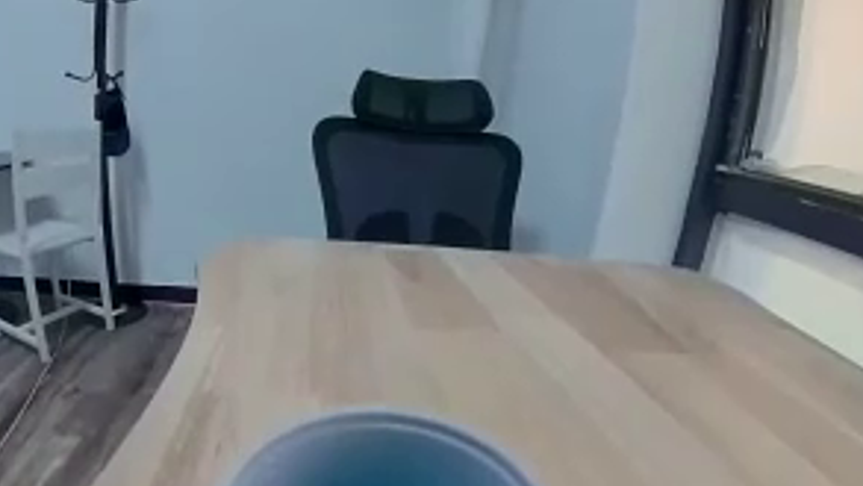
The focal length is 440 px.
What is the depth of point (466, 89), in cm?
109.1
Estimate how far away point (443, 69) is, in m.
1.85
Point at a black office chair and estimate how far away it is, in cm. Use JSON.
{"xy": [413, 184], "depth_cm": 106.3}
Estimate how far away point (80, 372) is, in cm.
144.1
